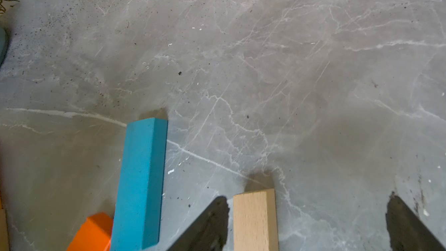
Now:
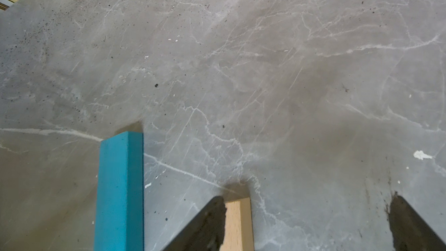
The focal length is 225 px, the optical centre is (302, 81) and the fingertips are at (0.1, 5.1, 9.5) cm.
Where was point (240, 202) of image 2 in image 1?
[266, 192]
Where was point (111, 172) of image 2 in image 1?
[134, 157]
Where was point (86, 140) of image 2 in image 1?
[109, 124]
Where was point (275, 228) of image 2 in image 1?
[300, 220]
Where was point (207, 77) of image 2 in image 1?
[232, 67]
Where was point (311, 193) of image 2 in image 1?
[337, 188]
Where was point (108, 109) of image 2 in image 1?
[131, 94]
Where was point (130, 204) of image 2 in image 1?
[150, 190]
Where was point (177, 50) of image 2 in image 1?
[201, 38]
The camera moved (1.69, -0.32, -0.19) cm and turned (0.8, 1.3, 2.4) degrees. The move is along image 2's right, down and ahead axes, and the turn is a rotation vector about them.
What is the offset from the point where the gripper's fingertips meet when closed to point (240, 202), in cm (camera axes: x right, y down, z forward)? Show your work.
In image 1: (266, 192)
Lens distortion: small
With the camera's turn undone = (266, 192) rotated by (-0.8, -1.3, -2.4) degrees = (265, 198)
Parallax in x = 265 − 240 = 25 px
Pixels from centre = 265 − 302 = -37 px
Depth = (focal length × move right − pixels from centre × move ahead) ÷ parallax = (225 × 1.69 − (-37) × (-0.19)) ÷ 25 = (380.25 − 7.03) ÷ 25 = 373.22 ÷ 25 = 14.9 cm
Right of the camera ≈ -4.2 cm
Down from the camera ≈ 7.5 cm
From the fingertips = (right, down, depth) − fingertips = (-4.2, 7.5, 14.9) − (0.1, 5.1, 9.5) = (-4.3, 2.4, 5.4) cm
If I closed now, would that point be between the fingertips? no
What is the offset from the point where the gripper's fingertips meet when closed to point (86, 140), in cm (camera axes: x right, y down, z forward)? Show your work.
In image 1: (109, 124)
Lens distortion: small
With the camera's turn undone = (109, 124) rotated by (-0.8, -1.3, -2.4) degrees = (101, 137)
Parallax in x = 101 − 86 = 15 px
Pixels from centre = 101 − 302 = -201 px
Depth = (focal length × move right − pixels from centre × move ahead) ÷ parallax = (225 × 1.69 − (-201) × (-0.19)) ÷ 15 = (380.25 − 38.19) ÷ 15 = 342.06 ÷ 15 = 22.8 cm
Right of the camera ≈ -22.1 cm
Down from the camera ≈ 5.7 cm
From the fingertips = (right, down, depth) − fingertips = (-22.1, 5.7, 22.8) − (0.1, 5.1, 9.5) = (-22.2, 0.6, 13.3) cm
If I closed now, would that point be between the fingertips? no
